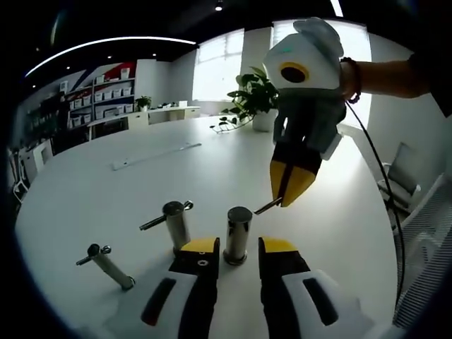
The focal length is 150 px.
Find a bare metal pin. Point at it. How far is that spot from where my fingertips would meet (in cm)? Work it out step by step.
Where the fingertips would meet: at (240, 242), depth ≈ 11.6 cm
Bare metal pin: at (237, 232), depth ≈ 11.2 cm
Ahead = object depth - fingertip depth = 11.2 - 11.6 = -0.4 cm
Right of the fingertips ≈ -0.3 cm
Down from the fingertips ≈ -1.1 cm
Distance = √(ahead² + right² + down²) = √((-0.4)² + (-0.3)² + (-1.1)²) = 1.2 cm
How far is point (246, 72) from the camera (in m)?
2.449
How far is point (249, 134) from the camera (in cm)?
67.6
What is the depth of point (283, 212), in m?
0.217
